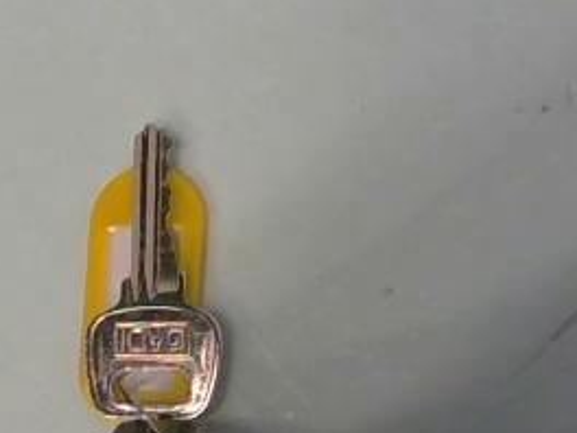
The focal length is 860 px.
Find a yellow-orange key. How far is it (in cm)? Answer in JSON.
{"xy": [149, 361], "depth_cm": 14.9}
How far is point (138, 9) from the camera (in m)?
0.163
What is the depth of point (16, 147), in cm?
17.0
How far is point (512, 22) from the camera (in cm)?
13.8
